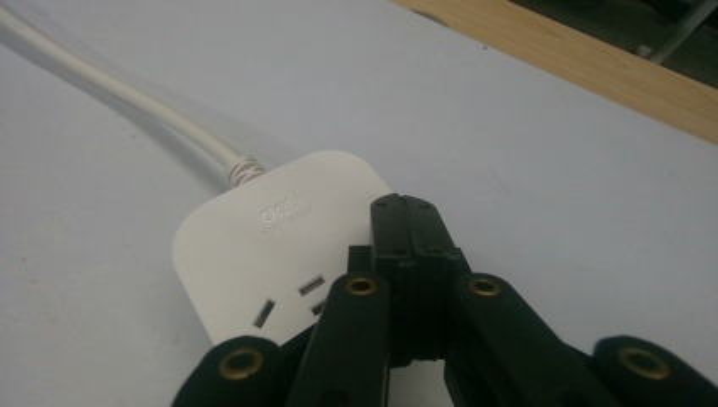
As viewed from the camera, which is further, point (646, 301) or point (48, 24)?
point (48, 24)

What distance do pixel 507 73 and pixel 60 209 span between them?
0.746 ft

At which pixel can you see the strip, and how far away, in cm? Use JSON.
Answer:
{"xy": [254, 246], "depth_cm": 9.2}

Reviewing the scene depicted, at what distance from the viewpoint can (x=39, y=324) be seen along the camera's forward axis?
0.373ft

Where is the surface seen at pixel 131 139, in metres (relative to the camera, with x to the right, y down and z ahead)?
(-0.095, -0.026, 0.153)

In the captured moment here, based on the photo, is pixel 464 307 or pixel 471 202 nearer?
pixel 464 307

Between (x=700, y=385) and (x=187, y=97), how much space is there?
0.621ft

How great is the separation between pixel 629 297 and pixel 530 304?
4.5cm

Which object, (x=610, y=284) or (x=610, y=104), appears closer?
(x=610, y=284)

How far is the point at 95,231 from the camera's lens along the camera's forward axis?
0.13 metres

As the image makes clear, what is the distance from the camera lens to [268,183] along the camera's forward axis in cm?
10.7

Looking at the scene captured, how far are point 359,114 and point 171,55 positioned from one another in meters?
0.10

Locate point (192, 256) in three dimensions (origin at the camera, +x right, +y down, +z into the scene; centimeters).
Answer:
(-4.0, 1.3, 8.8)

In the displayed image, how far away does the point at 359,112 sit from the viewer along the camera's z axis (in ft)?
0.60

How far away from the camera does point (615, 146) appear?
197 mm

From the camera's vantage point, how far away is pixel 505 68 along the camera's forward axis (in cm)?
21.9

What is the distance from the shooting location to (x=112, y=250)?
129 millimetres

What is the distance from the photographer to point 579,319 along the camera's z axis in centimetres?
14.3
